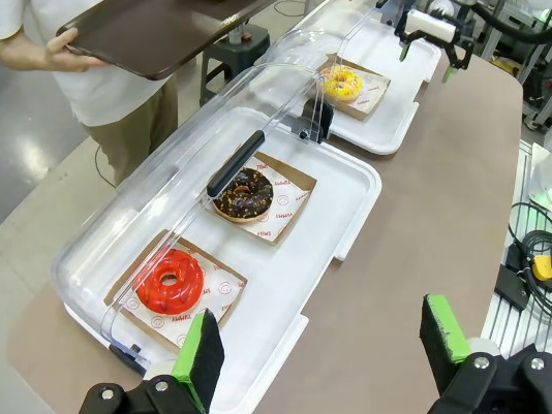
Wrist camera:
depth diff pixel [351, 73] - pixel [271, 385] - 11.2 inches
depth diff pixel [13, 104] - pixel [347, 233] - 50.9 inches
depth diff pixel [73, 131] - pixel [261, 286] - 48.9 inches
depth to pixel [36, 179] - 61.7 inches
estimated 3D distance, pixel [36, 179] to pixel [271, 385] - 65.3 inches
